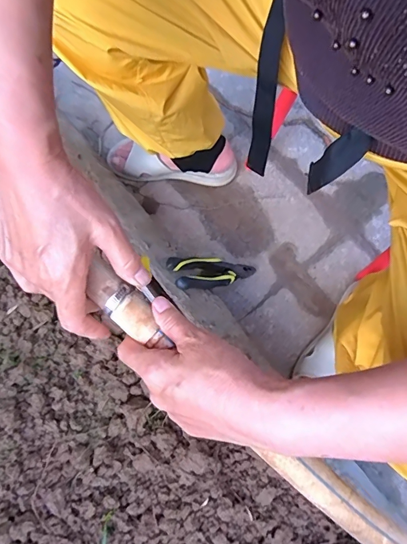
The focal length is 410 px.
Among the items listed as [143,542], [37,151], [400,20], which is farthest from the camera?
[143,542]

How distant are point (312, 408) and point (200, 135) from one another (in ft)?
1.535

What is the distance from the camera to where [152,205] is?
80.2 centimetres

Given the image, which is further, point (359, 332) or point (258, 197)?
point (258, 197)

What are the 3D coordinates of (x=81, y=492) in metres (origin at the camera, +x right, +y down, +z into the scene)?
(-0.155, 0.278, 0.519)

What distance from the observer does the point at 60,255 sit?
0.285 metres

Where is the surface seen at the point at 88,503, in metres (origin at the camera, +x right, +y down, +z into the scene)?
(-0.144, 0.290, 0.515)

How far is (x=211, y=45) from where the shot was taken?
0.439 m

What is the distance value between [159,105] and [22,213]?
0.305 metres

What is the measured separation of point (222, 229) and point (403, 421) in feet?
1.931

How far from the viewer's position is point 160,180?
2.660 ft

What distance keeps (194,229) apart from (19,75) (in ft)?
1.793

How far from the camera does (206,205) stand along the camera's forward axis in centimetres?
80.4

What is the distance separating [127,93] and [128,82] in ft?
0.090

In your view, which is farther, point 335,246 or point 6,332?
point 335,246

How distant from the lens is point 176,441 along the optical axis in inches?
20.97

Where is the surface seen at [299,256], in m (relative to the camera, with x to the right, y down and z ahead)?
(0.181, -0.030, 0.773)

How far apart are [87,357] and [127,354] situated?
0.893 ft

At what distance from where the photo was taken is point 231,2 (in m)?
0.407

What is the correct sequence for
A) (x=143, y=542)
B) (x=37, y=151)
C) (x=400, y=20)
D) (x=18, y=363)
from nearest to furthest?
(x=400, y=20), (x=37, y=151), (x=143, y=542), (x=18, y=363)

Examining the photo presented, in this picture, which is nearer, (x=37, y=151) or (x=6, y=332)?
(x=37, y=151)

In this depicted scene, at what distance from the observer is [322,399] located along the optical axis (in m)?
0.241

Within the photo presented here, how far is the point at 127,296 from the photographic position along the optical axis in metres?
0.328
